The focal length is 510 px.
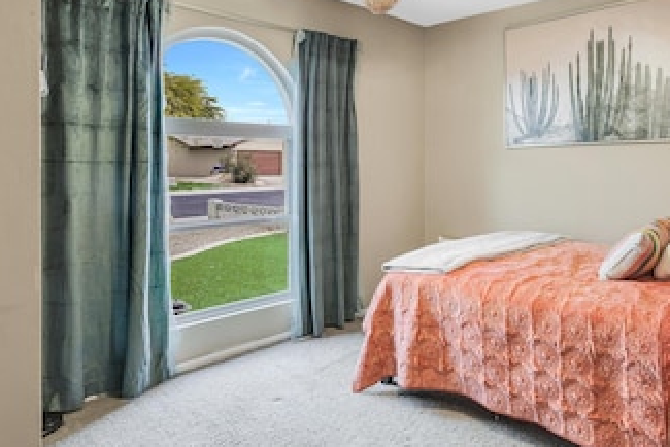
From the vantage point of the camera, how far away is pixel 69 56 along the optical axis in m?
2.70

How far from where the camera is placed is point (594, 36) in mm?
3196

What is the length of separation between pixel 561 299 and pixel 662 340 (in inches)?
16.6

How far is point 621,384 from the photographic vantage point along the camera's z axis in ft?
6.28

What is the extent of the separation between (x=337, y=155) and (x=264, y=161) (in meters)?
0.53

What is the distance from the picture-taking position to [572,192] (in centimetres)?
353

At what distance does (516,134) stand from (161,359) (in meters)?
2.85

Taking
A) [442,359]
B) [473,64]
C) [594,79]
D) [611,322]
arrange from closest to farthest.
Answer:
[611,322]
[442,359]
[594,79]
[473,64]

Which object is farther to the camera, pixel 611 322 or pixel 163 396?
pixel 163 396

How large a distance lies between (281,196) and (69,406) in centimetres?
178

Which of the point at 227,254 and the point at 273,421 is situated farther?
the point at 227,254

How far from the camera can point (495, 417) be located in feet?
8.35

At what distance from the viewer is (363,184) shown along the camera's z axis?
13.5ft

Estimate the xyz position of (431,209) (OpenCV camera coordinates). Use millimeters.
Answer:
(903, -154, 4504)

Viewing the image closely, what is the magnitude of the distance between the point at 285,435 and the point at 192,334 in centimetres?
115

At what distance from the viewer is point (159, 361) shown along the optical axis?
320 cm

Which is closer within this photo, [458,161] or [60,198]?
[60,198]

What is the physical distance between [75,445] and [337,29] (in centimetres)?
297

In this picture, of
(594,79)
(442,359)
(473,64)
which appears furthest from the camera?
(473,64)

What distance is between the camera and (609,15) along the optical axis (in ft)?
10.2

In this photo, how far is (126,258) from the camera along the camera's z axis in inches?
118

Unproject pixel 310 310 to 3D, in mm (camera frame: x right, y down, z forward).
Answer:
(-133, 585, 3814)

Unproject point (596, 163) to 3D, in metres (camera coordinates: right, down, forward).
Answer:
(1.87, -0.43, 3.36)
